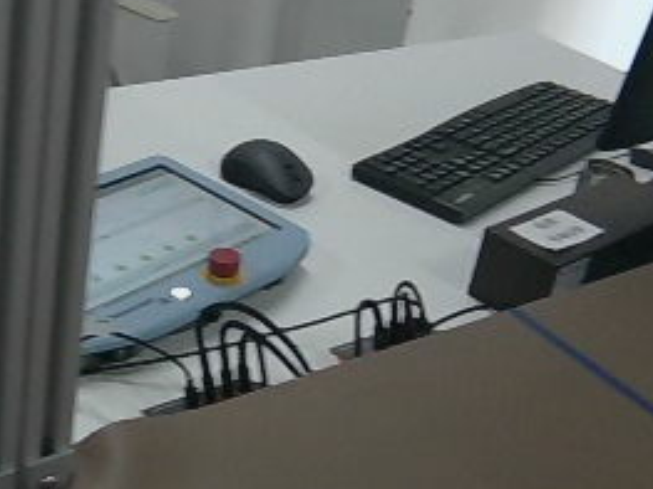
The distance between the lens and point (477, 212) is 1103 mm.
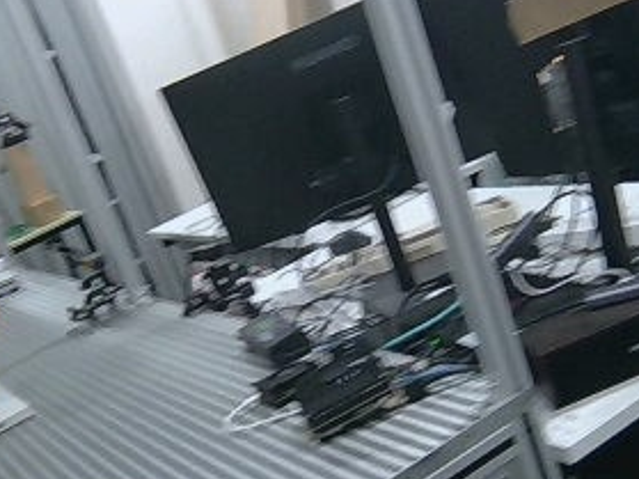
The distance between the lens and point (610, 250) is 1323 mm.
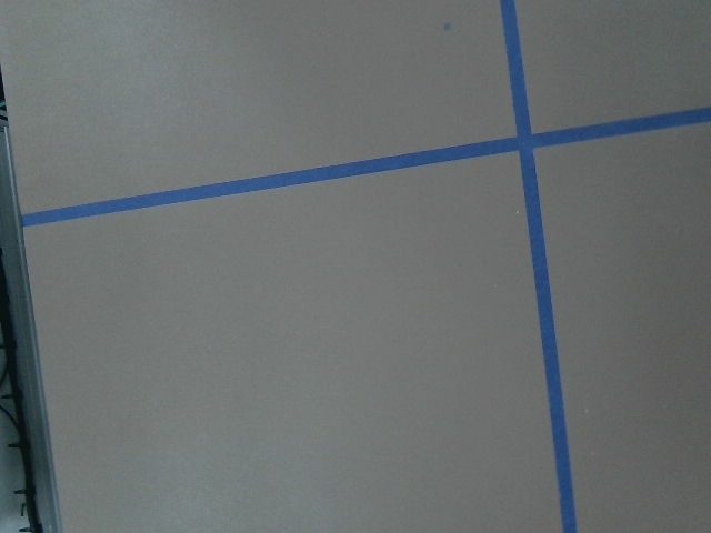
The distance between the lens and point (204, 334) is 405 mm.
